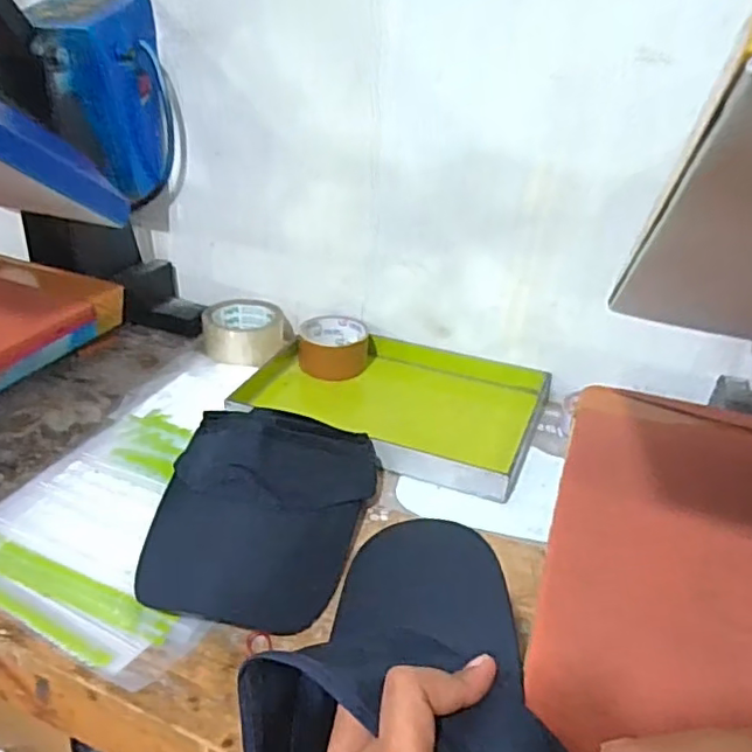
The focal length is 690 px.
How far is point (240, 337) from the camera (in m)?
0.858
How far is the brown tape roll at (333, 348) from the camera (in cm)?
85.0
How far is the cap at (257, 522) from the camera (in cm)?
58.0
